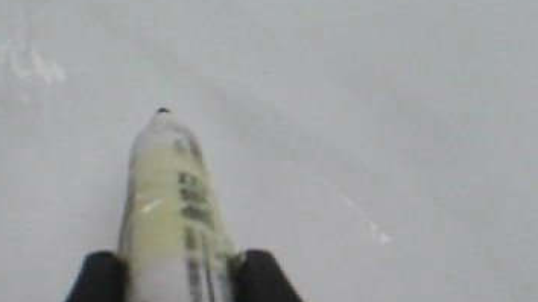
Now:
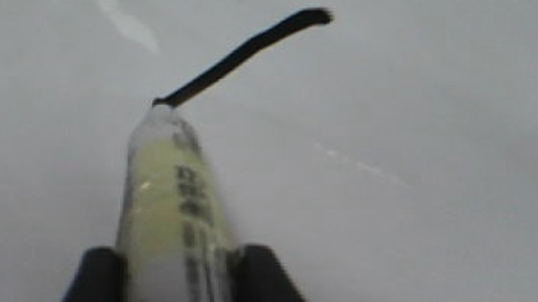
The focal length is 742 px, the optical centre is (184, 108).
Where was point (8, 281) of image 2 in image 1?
[24, 295]
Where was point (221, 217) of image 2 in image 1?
hidden
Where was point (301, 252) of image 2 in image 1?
hidden
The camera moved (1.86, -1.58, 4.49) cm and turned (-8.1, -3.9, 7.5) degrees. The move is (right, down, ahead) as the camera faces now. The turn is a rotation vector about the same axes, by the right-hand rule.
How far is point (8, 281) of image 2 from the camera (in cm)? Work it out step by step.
Same point in image 1: (24, 295)
Lens distortion: small
Corrected for the turn = (24, 295) rotated by (8.1, 3.9, -7.5) degrees = (98, 201)
Shift in x = 98 − 8 = 90 px
Pixels from centre = 98 − 184 = -86 px
Depth = (focal length × move right − pixels from centre × move ahead) ÷ shift = (742 × 1.86 − (-86) × 4.49) ÷ 90 = (1380.12 − (-386.14)) ÷ 90 = 1766.26 ÷ 90 = 19.6 cm
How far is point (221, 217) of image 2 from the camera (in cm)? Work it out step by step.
Same point in image 1: hidden, so can't triangulate
Depth by eye ≈ 17.2 cm
